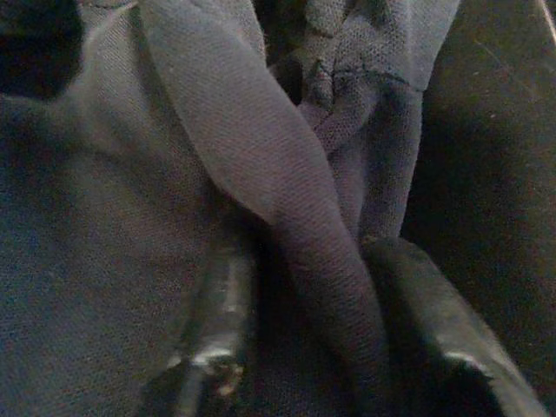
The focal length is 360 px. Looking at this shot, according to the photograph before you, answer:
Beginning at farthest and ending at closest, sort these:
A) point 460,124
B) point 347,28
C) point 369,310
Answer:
point 460,124
point 347,28
point 369,310

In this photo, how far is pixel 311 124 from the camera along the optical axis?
3.59 inches

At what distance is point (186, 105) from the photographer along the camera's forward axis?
0.250ft

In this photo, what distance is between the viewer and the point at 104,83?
0.359 ft

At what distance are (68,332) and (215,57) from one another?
3.21 inches

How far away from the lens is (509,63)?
0.408 feet

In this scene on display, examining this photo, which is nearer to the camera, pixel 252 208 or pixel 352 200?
pixel 252 208

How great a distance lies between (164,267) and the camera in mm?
100

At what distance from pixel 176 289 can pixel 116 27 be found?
0.08m

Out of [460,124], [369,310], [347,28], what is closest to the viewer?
[369,310]

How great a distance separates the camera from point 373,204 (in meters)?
0.10

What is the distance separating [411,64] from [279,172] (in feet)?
0.17

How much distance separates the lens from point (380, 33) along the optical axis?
0.09 metres

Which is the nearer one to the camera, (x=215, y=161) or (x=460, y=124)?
(x=215, y=161)

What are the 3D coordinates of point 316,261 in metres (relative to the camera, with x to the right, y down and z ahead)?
(0.007, 0.010, 0.069)

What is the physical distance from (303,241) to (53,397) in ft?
0.24

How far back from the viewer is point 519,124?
130 millimetres

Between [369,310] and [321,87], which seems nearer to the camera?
[369,310]

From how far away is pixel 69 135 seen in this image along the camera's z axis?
0.383 ft

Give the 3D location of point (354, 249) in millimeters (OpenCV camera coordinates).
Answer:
(15, 9, 73)

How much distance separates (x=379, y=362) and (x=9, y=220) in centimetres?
11.3

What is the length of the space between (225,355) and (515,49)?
137 millimetres

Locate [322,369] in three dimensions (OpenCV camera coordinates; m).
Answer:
(0.009, 0.035, 0.076)
